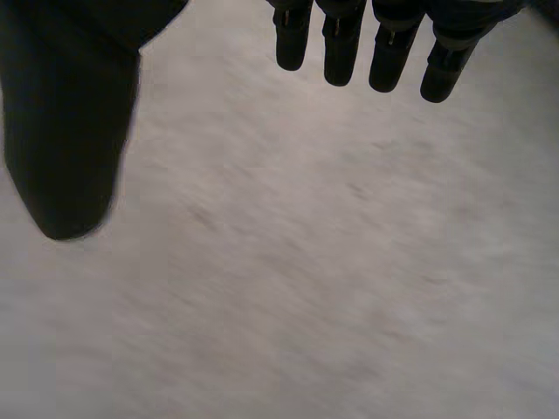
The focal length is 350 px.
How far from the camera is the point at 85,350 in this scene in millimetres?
524

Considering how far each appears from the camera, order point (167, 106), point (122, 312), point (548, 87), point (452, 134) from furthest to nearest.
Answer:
point (548, 87)
point (452, 134)
point (167, 106)
point (122, 312)

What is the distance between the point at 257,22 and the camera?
2.599 ft

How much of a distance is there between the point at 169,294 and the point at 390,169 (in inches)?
20.83

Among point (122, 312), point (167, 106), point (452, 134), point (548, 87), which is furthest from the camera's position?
point (548, 87)

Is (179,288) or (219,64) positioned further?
(219,64)

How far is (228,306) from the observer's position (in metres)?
0.596

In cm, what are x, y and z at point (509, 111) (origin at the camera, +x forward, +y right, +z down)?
(92.5, 63.3, -25.9)

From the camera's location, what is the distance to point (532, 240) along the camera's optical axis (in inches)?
32.03

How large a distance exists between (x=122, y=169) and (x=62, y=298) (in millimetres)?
234

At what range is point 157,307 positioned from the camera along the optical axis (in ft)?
1.861

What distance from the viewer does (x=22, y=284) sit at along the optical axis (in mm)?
527

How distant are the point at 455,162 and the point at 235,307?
0.617 m

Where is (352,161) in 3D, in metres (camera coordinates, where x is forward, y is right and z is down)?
(0.748, 0.165, -0.097)

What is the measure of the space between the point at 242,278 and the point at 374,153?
1.327 feet

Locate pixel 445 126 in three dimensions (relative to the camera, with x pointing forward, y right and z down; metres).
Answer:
(0.849, 0.420, -0.200)

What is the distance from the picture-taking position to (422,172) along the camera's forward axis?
2.586 feet

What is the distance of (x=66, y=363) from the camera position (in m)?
0.513

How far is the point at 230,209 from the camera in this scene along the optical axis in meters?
0.648

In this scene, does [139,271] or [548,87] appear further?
[548,87]

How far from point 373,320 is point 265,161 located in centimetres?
37.3

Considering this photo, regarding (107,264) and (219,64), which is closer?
(107,264)

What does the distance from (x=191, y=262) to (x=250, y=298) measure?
0.121m
